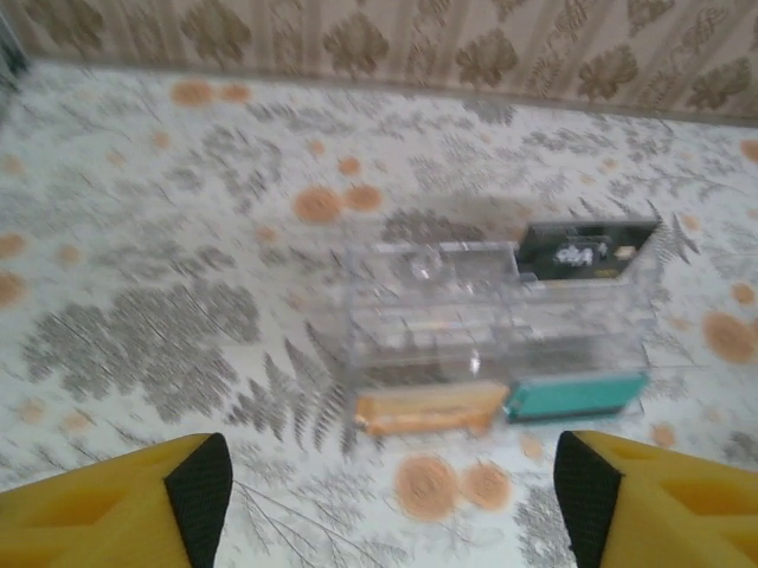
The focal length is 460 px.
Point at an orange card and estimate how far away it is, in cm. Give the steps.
Position in the image: (429, 410)
Edges: (355, 410), (502, 406)
Span in pixels = √((502 - 355)² + (410 - 406)²) = 147 px
Actual span ≈ 9.7 cm
Distance = focal length · actual span / span in pixels = 460 · 9.7 / 147 = 30.4 cm
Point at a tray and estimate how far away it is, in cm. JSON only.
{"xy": [498, 315], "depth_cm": 36.5}
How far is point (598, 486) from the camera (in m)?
0.075
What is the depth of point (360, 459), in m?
0.302
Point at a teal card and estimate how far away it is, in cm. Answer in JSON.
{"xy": [578, 394], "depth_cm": 29.9}
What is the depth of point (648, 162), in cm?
48.3
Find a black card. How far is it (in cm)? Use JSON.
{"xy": [589, 252], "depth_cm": 28.6}
